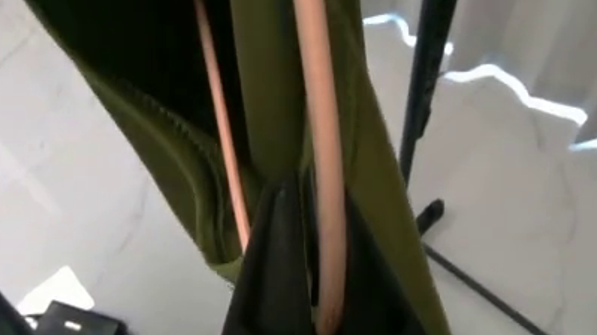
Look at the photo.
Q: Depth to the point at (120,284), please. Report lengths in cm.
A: Roughly 120.6 cm.
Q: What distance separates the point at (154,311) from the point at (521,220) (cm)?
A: Roughly 94.5 cm.
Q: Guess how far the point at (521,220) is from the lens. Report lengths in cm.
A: Roughly 124.9 cm.
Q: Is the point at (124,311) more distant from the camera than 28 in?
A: Yep.
